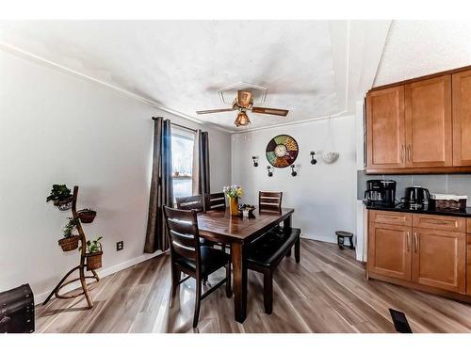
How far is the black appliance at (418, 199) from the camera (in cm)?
229.5
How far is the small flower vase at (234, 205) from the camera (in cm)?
234.8
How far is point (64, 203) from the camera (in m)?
1.801
